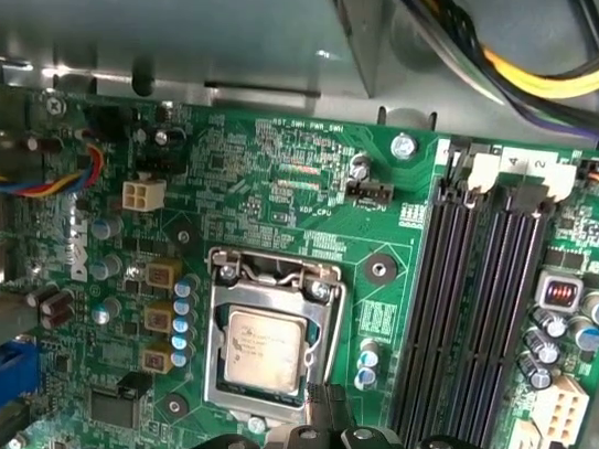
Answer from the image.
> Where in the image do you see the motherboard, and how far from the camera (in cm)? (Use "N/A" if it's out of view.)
(276, 173), 15.8 cm
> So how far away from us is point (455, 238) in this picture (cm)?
About 14.4 cm
